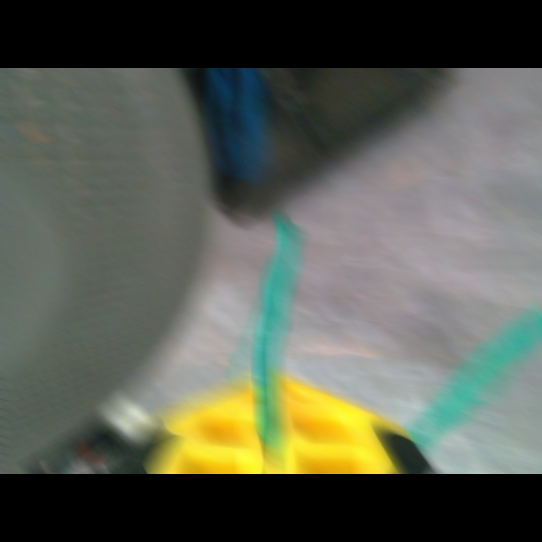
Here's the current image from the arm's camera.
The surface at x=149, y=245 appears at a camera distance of 4.8 in.
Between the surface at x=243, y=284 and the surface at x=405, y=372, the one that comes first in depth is the surface at x=405, y=372.
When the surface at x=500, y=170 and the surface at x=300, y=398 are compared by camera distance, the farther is the surface at x=500, y=170.
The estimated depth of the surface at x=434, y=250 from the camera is 11.6 in.
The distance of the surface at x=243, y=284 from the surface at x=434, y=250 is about 7.9 in.
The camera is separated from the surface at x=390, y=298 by 12.1 in.
